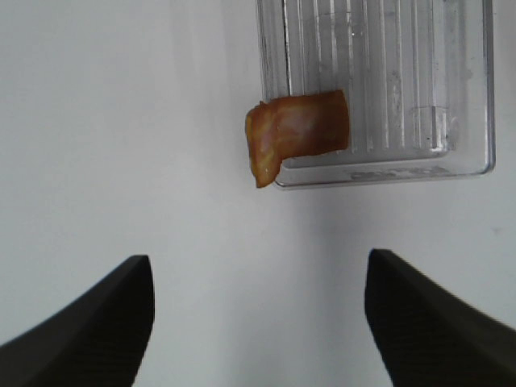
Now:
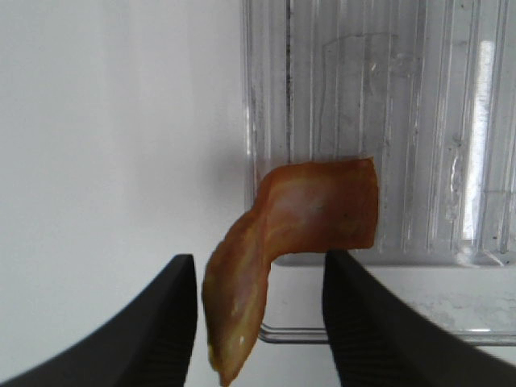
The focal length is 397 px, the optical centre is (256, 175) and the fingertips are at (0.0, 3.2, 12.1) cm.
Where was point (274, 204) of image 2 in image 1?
[281, 120]
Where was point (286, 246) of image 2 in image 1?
[291, 151]
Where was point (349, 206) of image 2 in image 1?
[330, 122]
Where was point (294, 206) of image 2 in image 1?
[295, 125]
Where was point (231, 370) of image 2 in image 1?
[262, 181]
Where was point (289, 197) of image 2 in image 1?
[291, 119]
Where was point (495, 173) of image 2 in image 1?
[422, 95]
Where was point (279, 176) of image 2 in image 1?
[283, 102]
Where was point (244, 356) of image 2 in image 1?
[269, 181]
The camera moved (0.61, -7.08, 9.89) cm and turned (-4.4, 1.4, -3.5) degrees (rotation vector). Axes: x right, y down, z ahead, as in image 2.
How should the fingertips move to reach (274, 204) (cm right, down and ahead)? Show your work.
Match in image 1: (281, 120)
Lens distortion: small
With the camera's turn undone = (281, 120) rotated by (4.4, -1.4, 3.5) degrees = (276, 90)
Parallax in y = 90 - 204 = -114 px
Pixels from centre = 90 - 175 = -85 px
Depth = (focal length * move down - pixels from centre * move ahead) / parallax = (397 * (-7.08) - (-85) * 9.89) / (-114) = (-2810.76 - (-840.65)) / (-114) = -1970.11 / (-114) = 17.3 cm
Right of the camera = (x - centre x) * depth / focal length = (274 - 256) * 17.3 / 397 = 0.8 cm
Down from the camera = (y - centre y) * depth / focal length = (204 - 175) * 17.3 / 397 = 1.3 cm
Offset = (right, down, depth) - fingertips = (0.8, 1.3, 17.3) - (0.0, 3.2, 12.1) = (0.8, -1.9, 5.2) cm
Between the fingers? no
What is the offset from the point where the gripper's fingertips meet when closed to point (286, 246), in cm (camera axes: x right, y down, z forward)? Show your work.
Match in image 1: (291, 151)
Lens distortion: small
With the camera's turn undone = (291, 151) rotated by (4.4, -1.4, 3.5) degrees = (284, 122)
Parallax in y = 122 - 246 = -124 px
Pixels from centre = 122 - 175 = -53 px
Depth = (focal length * move down - pixels from centre * move ahead) / parallax = (397 * (-7.08) - (-53) * 9.89) / (-124) = (-2810.76 - (-524.17)) / (-124) = -2286.59 / (-124) = 18.4 cm
Right of the camera = (x - centre x) * depth / focal length = (286 - 256) * 18.4 / 397 = 1.4 cm
Down from the camera = (y - centre y) * depth / focal length = (246 - 175) * 18.4 / 397 = 3.3 cm
Offset = (right, down, depth) - fingertips = (1.4, 3.3, 18.4) - (0.0, 3.2, 12.1) = (1.4, 0.1, 6.3) cm
Between the fingers? no
